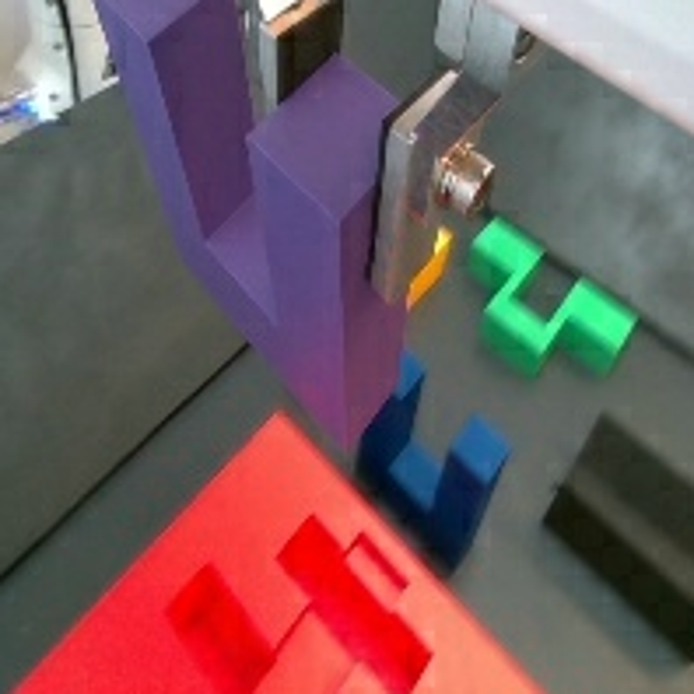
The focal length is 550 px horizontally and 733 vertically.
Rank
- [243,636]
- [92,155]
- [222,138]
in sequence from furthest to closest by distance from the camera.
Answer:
1. [92,155]
2. [243,636]
3. [222,138]

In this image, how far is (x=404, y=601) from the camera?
1.176 ft

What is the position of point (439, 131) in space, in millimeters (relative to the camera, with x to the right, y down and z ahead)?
(19, -33, 114)

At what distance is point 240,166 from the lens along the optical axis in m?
0.200

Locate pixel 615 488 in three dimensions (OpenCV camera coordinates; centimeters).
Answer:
(22.1, 8.8, 47.0)

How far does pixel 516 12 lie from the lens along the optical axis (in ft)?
0.247

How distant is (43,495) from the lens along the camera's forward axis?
1.328 ft

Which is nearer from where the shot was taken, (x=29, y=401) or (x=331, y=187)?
(x=331, y=187)

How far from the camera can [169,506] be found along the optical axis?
0.434 metres

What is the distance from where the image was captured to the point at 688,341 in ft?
1.860

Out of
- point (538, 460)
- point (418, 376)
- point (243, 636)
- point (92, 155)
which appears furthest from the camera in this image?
point (538, 460)

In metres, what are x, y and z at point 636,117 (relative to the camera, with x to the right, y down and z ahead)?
(0.307, -0.184, 0.596)

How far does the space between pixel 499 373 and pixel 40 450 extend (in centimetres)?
40.3

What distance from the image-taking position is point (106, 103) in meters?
0.430

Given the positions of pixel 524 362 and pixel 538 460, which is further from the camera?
pixel 524 362

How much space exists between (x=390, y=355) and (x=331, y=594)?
0.251 meters

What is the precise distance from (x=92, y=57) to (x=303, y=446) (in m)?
0.385

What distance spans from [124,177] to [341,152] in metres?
0.370

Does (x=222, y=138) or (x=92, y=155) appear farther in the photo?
(x=92, y=155)

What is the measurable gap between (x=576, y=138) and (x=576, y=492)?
0.336m

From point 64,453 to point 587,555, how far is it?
0.410 metres

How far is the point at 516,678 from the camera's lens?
341 mm

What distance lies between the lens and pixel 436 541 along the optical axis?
0.426 m
